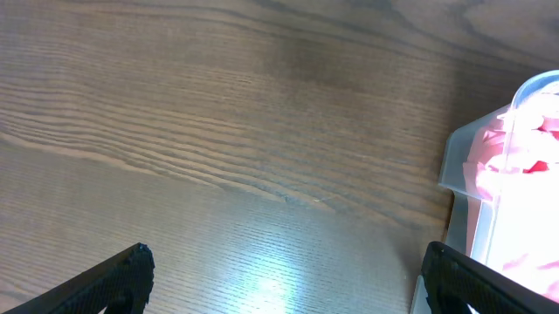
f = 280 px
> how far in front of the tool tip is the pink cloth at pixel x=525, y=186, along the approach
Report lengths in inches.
4.5 in forward.
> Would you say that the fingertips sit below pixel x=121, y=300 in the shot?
No.
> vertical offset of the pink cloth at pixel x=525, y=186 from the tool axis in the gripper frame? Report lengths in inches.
1.7 in down.
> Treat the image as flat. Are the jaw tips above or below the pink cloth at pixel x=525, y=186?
Below.
